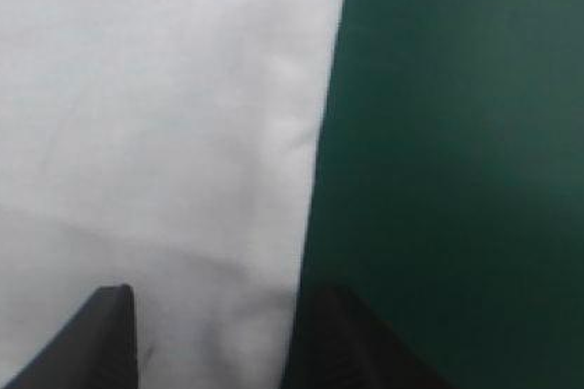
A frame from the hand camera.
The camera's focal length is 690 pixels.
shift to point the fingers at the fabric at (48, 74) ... 3 cm to the left, 4 cm up
